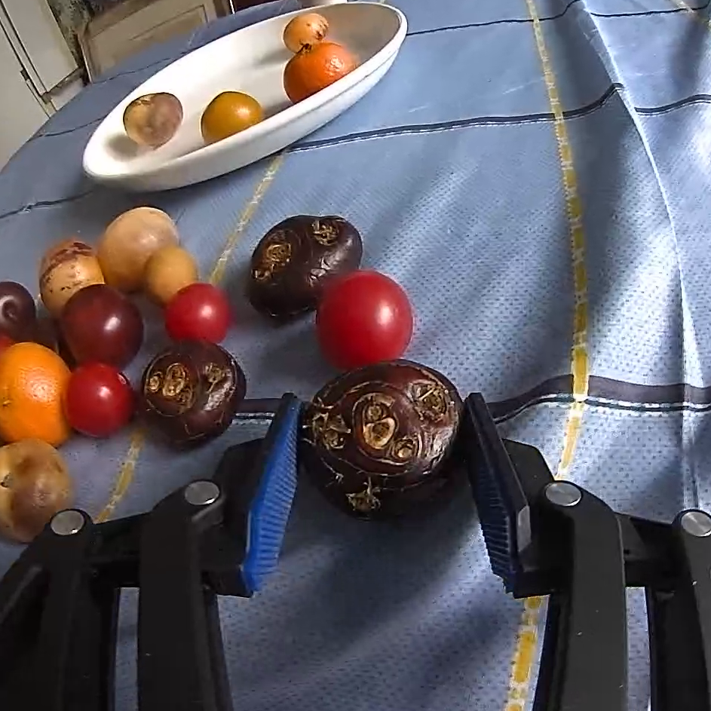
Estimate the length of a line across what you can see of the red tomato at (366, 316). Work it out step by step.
Physical span ≈ 3.1 cm
Opposite edges: (317, 329), (411, 306)
Span in pixels = √((411 - 317)² + (329 - 306)²) = 97 px
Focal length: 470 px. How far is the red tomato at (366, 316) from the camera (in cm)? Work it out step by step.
Distance from the camera = focal length · physical span / span in pixels = 470 · 3.1 / 97 = 15.0 cm
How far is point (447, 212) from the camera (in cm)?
19.6
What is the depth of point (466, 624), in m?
0.093
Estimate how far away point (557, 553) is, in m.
0.063
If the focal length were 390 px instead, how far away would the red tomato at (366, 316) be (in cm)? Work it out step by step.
Distance from the camera = focal length · physical span / span in pixels = 390 · 3.1 / 97 = 12.5 cm
